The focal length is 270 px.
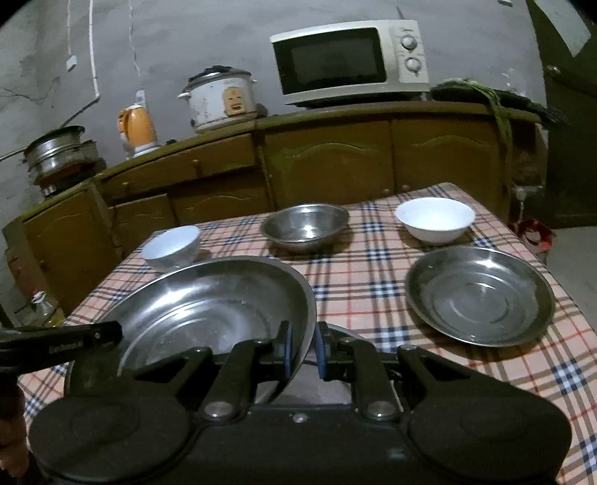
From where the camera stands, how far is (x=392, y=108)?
2.093ft

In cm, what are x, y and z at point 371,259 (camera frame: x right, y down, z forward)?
(11.9, -0.3, 44.9)

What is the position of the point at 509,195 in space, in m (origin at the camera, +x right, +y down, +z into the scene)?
(0.670, -0.213, 0.686)

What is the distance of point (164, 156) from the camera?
819 mm

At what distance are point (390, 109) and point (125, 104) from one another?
145.3cm

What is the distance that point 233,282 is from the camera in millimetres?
218

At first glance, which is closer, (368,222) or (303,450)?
(303,450)

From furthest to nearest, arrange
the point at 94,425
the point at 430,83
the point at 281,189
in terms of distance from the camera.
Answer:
the point at 430,83 → the point at 281,189 → the point at 94,425

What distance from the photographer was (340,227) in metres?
0.463

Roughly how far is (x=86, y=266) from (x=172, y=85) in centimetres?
99.1

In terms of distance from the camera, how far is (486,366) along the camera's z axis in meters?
0.225

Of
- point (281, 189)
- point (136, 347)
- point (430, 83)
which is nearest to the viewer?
point (136, 347)

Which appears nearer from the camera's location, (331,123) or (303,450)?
(303,450)

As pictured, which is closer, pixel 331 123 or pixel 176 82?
pixel 331 123

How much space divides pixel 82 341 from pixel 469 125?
2.947 feet

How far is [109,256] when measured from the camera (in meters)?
1.048

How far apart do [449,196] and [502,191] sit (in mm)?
279

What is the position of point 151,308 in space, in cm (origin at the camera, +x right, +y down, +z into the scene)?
(-12.8, 4.0, 21.4)

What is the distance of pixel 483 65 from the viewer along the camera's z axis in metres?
0.805

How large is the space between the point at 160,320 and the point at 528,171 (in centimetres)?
115.8

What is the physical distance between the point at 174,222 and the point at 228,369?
0.996 meters

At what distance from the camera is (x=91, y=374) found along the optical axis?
152mm

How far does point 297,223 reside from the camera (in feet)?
1.849
